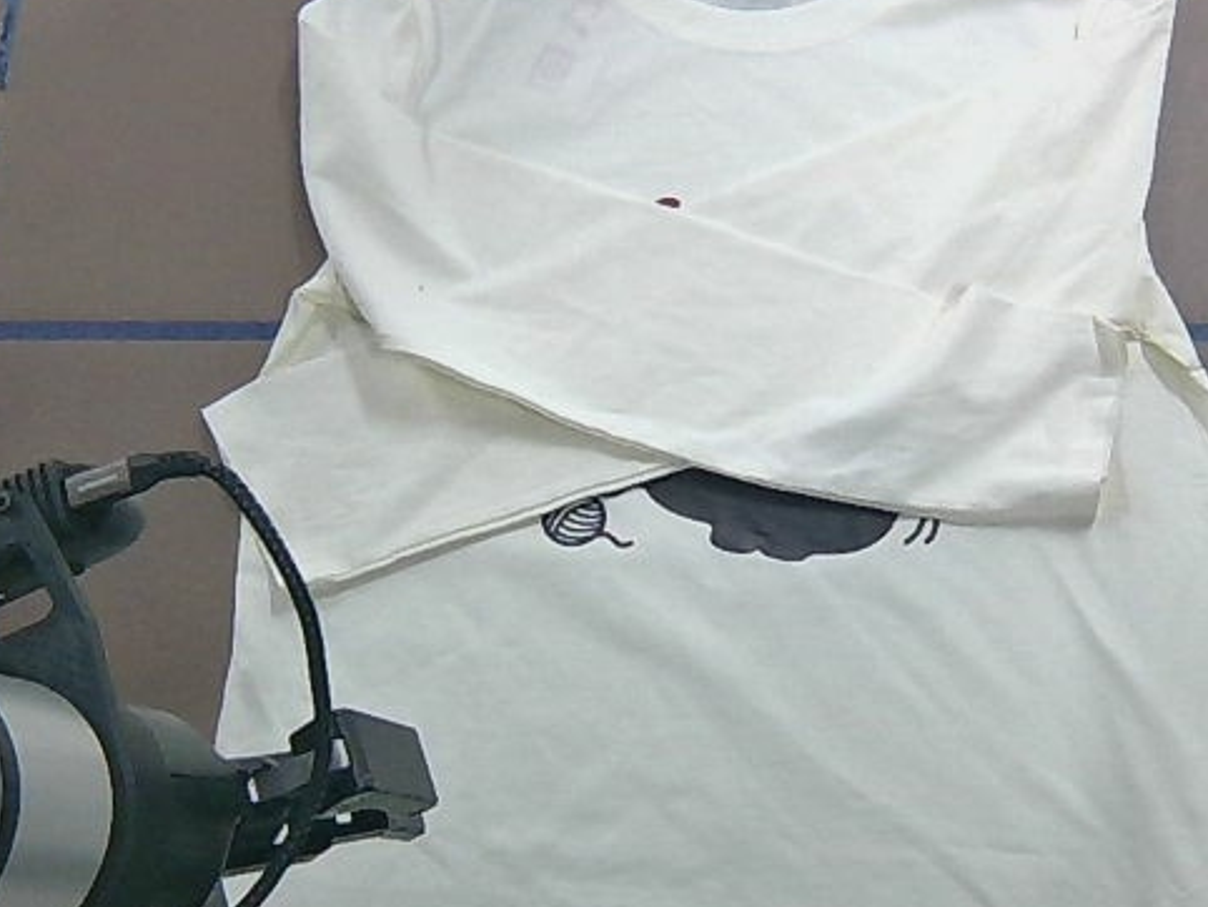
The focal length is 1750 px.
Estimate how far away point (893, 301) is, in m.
0.896
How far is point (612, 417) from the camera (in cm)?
87.4
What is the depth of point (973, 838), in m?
0.805
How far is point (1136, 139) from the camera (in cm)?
92.9
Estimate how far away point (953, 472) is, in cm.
86.2
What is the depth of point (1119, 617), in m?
0.846
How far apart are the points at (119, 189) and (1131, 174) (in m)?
0.535
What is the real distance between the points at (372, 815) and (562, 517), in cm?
16.8
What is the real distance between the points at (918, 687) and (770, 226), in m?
0.258
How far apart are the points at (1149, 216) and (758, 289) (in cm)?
20.9
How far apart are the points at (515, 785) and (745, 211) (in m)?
0.325
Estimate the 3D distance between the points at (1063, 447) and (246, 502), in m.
0.401
